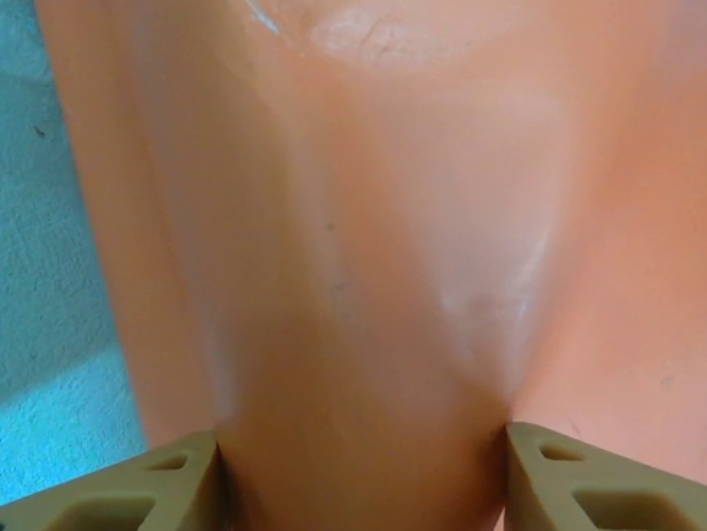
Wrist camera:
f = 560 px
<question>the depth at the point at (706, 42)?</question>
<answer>4.1 inches</answer>
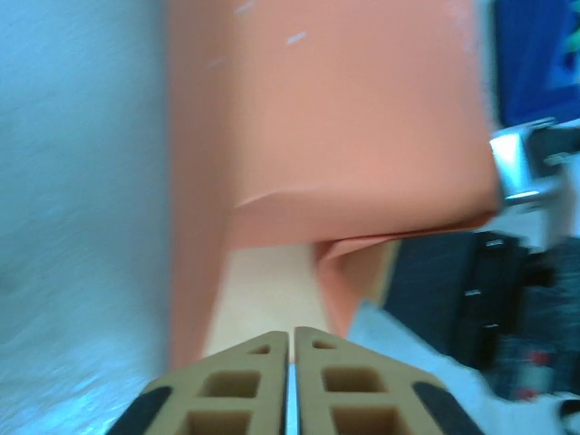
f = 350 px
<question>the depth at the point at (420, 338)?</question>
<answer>6.5 inches</answer>
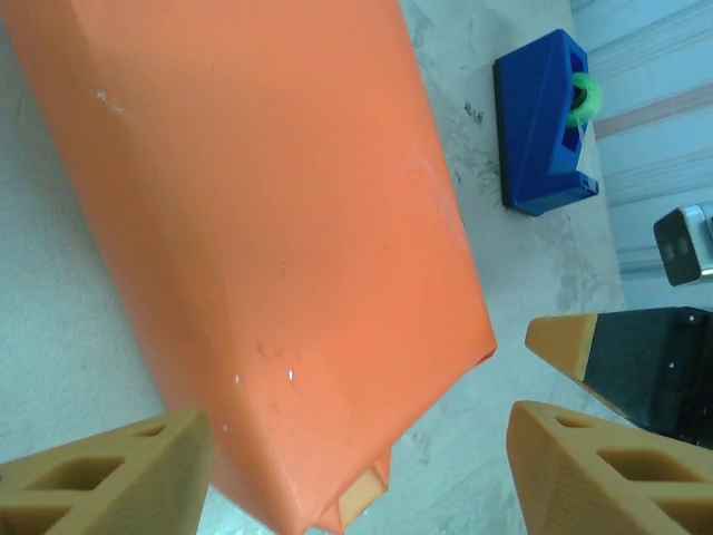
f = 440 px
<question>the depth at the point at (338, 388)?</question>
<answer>6.1 inches</answer>
